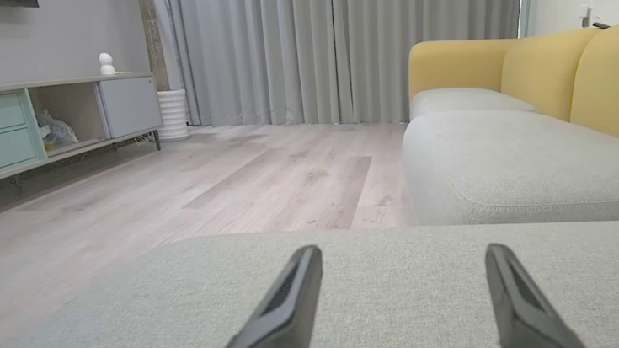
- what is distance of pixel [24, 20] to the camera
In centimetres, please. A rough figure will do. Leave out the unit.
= 262
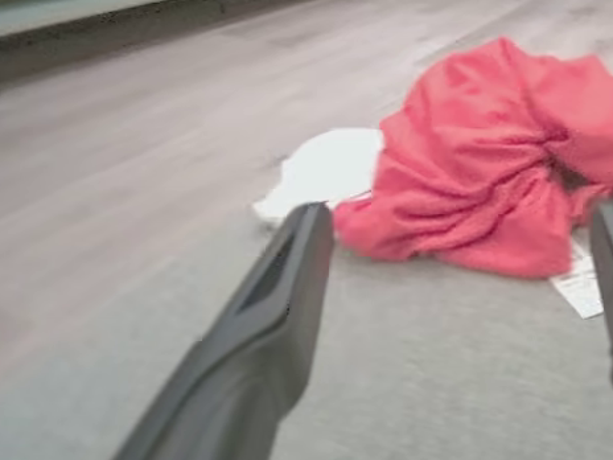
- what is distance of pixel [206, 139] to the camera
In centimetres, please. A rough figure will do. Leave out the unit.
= 145
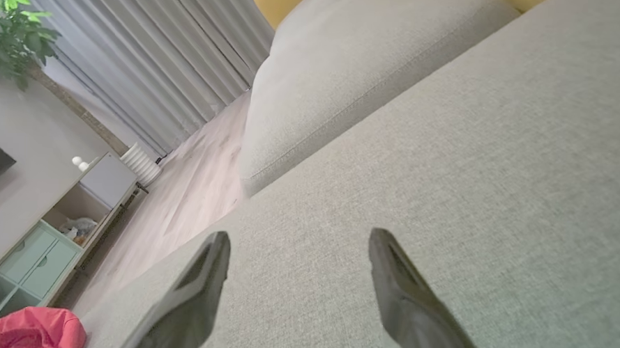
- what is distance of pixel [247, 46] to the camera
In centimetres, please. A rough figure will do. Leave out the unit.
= 364
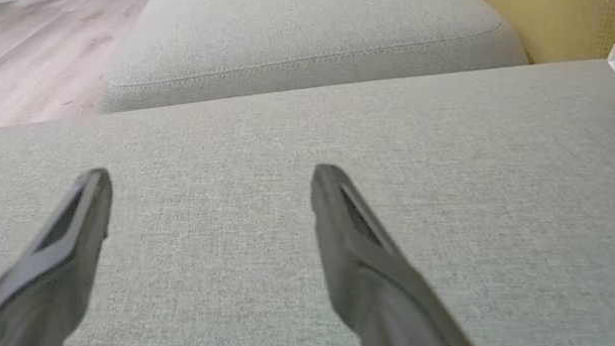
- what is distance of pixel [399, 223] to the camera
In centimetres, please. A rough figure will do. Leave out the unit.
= 27
